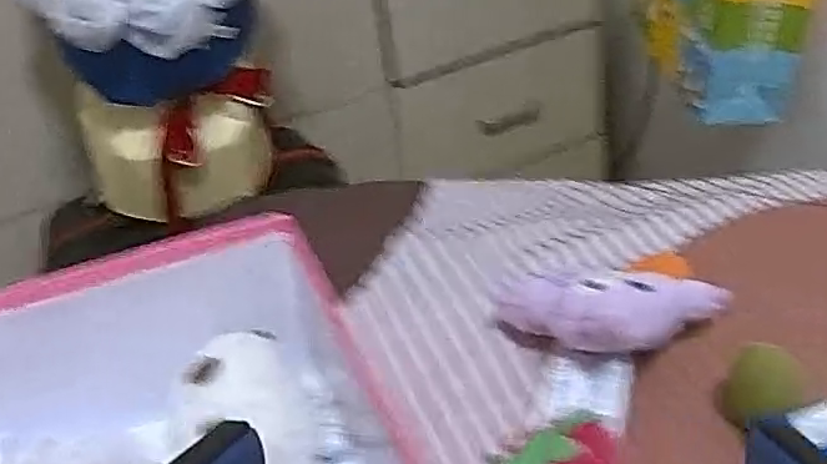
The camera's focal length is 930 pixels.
If a scanner bar swept this photo starting at its right side, which would it pass over later, the purple plush near [613, 306] or the small green toy near [760, 379]?
Answer:
The purple plush
If a line-scan sensor read this frame column by column starting from the left edge, which would it capture first, the small green toy near [760, 379] or the white plush doll near [251, 379]?
Answer:
The white plush doll
Should I tell a person facing the camera to turn to their left from the white plush doll near [251, 379] to find the purple plush near [613, 306]?
Answer:
Yes
In the picture, is moving to the colourful bag near [720, 11] from the centre a move towards or away from the left edge?
Answer:
Away from
